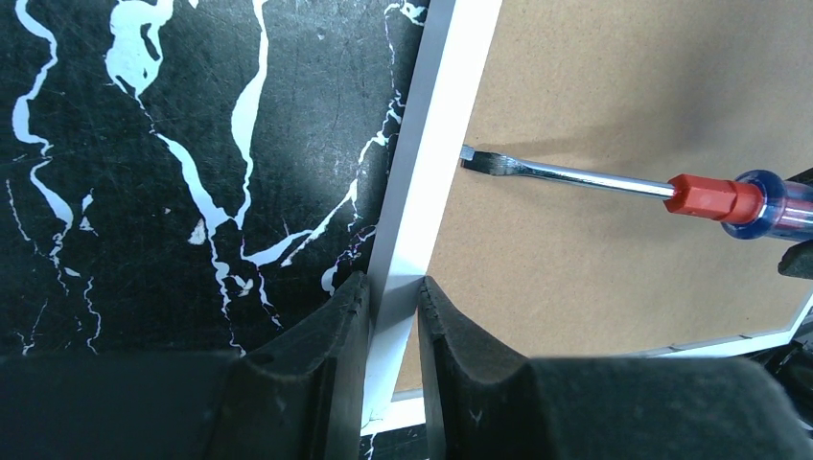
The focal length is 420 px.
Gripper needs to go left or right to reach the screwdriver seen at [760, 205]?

Pretty sure it's right.

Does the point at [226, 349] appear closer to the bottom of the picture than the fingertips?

Yes.

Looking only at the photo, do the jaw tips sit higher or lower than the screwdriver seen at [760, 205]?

The jaw tips are lower in the photo.

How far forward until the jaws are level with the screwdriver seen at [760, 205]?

That'd be 1.1 centimeters.

